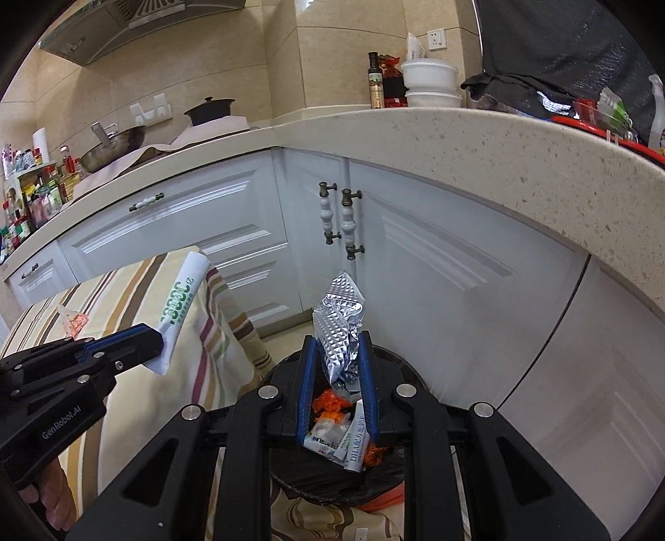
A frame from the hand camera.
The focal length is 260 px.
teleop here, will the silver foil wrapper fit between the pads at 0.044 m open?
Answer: Yes
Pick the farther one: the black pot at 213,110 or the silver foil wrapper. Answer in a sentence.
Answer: The black pot is deeper.
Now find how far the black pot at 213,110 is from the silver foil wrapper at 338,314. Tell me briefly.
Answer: Close to 0.956 m.
